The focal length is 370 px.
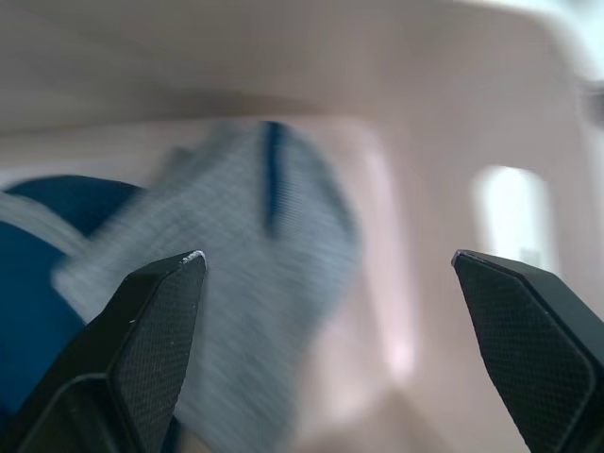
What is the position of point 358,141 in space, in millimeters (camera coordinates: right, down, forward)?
(30, -45, 199)

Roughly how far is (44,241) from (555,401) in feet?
0.430

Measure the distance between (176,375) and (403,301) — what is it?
16.1 cm

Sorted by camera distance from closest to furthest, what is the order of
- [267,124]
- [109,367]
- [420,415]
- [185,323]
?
[109,367]
[185,323]
[267,124]
[420,415]

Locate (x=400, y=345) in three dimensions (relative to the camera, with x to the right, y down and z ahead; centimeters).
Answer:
(5.9, 7.2, 21.8)

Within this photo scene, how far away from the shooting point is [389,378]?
212 mm

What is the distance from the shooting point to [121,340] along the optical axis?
2.37 inches

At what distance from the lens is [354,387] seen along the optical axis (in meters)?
0.205

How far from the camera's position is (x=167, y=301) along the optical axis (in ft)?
0.248

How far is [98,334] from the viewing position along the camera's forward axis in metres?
0.062

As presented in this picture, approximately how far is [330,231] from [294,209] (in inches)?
0.90

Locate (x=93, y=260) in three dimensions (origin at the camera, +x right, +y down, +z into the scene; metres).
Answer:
(-0.061, 0.010, 0.107)

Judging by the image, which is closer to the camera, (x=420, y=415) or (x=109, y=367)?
(x=109, y=367)

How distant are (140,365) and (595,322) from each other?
0.080m

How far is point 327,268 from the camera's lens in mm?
161

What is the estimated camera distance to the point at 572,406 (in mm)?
60

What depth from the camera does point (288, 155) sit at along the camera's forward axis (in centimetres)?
15.0

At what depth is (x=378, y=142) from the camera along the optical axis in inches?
7.91

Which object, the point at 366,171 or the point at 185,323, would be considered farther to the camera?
the point at 366,171

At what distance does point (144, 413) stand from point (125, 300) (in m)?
0.020

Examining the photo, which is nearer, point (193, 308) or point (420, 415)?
point (193, 308)

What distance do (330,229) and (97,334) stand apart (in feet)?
0.375

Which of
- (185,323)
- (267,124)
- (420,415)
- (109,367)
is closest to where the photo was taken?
(109,367)
